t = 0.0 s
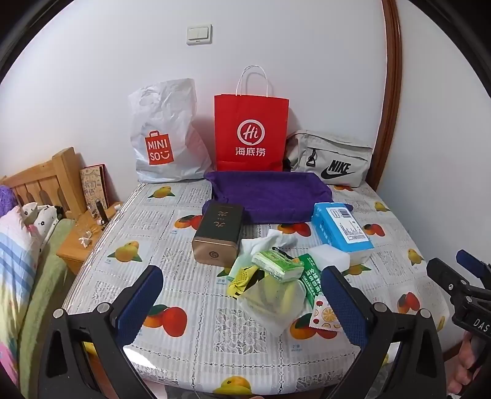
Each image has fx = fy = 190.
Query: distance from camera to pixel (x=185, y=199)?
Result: 518mm
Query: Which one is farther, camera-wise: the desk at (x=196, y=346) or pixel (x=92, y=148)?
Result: pixel (x=92, y=148)
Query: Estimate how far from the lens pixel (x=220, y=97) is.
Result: 485mm
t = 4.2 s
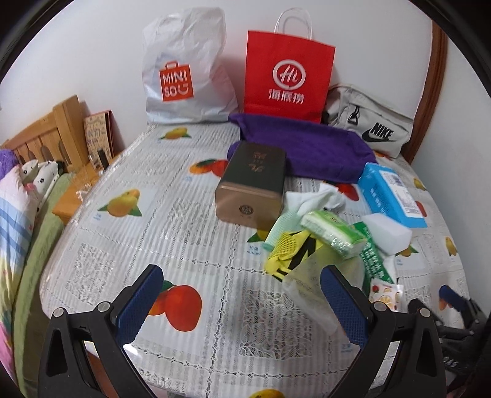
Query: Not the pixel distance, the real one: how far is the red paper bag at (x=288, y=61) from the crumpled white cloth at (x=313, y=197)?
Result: 385mm
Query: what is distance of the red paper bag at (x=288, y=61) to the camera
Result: 349mm
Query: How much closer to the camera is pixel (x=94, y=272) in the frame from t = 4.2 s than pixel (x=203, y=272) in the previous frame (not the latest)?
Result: 148mm
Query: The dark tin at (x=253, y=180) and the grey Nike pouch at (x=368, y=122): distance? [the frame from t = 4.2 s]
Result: 469mm
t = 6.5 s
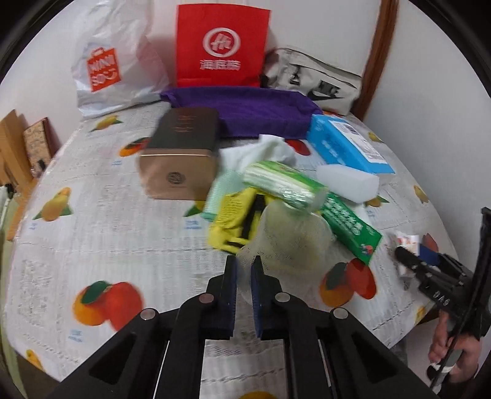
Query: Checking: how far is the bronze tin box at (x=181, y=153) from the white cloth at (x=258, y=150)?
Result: 81mm
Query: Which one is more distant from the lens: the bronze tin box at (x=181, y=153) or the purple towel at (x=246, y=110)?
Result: the purple towel
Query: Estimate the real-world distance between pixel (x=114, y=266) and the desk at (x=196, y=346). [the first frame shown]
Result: 235mm
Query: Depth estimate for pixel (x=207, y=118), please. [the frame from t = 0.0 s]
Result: 624mm
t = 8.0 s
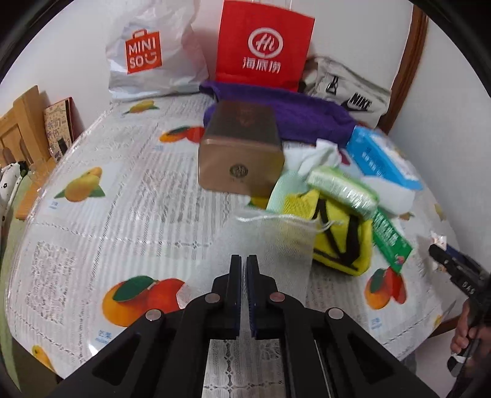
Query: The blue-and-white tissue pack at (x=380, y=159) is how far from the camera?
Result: 237mm
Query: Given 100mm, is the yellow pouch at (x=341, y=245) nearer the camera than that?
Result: no
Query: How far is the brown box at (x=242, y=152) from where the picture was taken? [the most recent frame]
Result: 164mm
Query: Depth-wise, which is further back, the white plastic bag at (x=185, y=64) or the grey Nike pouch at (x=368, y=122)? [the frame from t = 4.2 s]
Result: the grey Nike pouch
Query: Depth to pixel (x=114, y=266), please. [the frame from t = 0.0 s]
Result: 314mm
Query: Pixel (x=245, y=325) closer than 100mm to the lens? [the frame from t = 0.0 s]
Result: no
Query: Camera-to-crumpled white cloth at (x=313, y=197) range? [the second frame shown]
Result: 227mm
